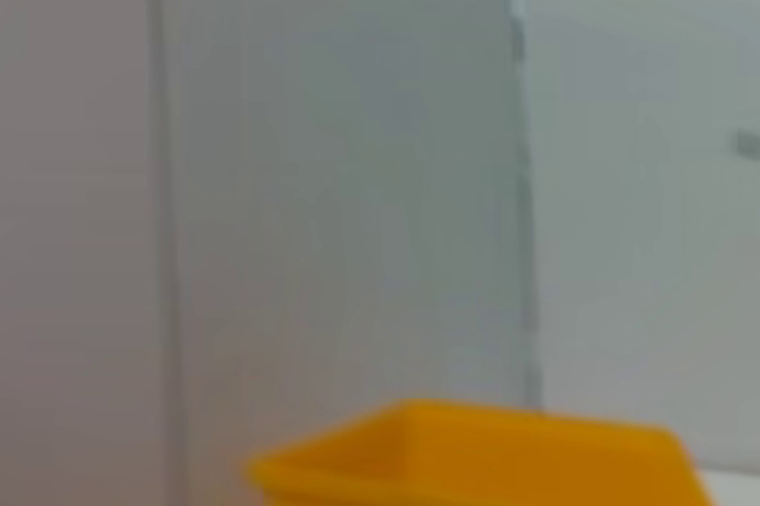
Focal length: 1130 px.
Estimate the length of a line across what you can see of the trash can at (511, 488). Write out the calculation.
Actual size ≈ 23.0 cm
Edge pixels: (260, 488), (705, 488)
Size in the image = 705 - 260 = 445 px
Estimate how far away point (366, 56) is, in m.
0.79
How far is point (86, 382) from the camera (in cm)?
59.2
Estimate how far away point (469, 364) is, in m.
0.89
